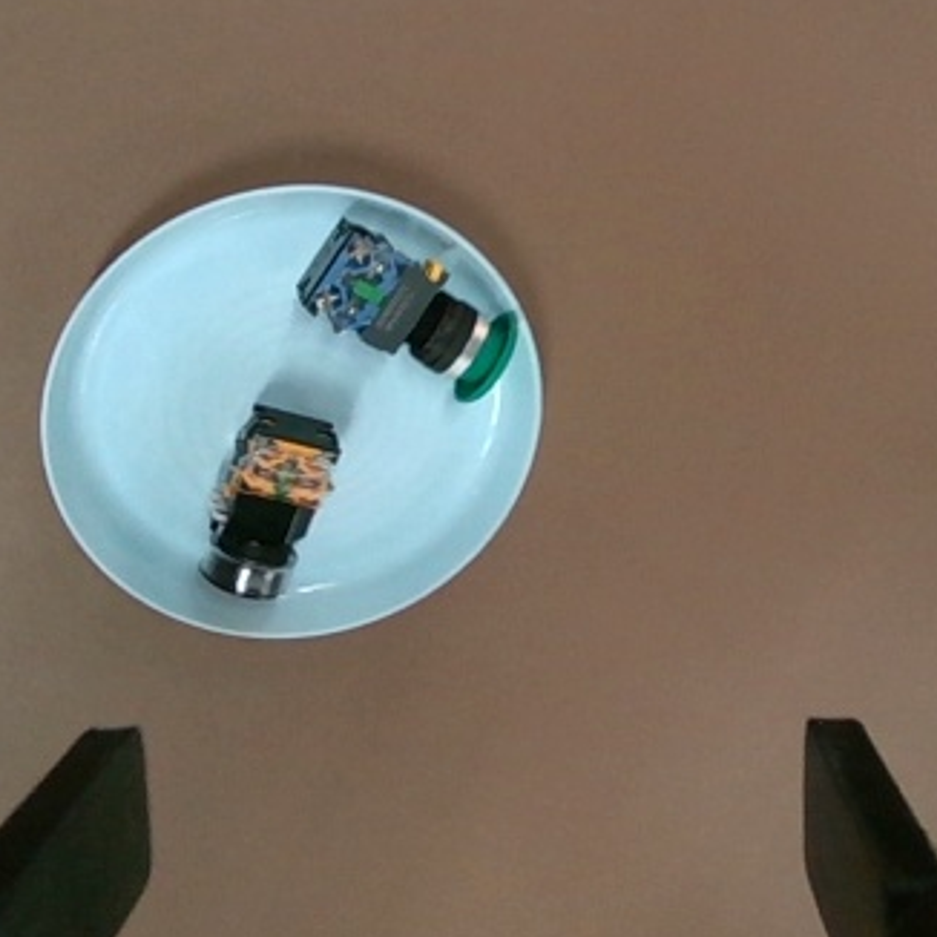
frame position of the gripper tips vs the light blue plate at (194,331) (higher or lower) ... Lower
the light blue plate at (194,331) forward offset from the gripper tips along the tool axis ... 25.4 cm
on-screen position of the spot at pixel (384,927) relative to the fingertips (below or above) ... Below
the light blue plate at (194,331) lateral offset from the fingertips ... Left: 12.3 cm
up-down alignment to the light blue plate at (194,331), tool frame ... Up: 3.7 cm
